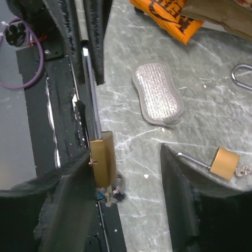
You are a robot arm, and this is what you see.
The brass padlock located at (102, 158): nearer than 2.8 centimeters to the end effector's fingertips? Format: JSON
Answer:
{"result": false}
